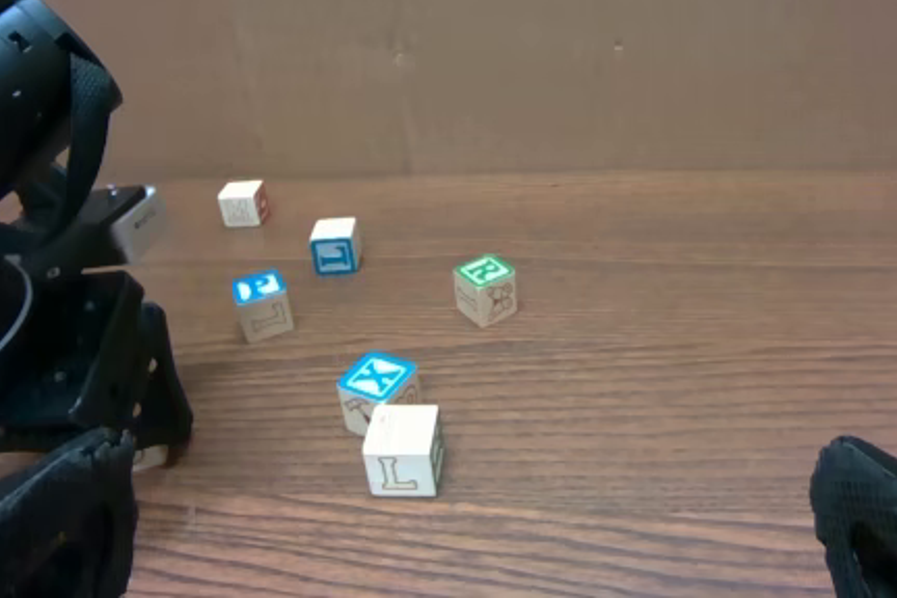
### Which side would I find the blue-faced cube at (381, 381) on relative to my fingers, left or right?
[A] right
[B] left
B

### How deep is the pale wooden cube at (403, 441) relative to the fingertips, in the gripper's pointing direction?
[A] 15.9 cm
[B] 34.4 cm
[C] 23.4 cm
A

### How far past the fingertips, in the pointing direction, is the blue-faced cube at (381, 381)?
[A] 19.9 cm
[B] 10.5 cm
A

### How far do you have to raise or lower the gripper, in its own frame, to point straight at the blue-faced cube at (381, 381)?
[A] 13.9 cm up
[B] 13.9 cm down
B

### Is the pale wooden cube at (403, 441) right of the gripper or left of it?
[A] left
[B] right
A

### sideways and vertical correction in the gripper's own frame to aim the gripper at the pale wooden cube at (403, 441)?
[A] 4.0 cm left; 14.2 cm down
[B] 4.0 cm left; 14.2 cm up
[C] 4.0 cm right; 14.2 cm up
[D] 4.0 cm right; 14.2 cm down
A

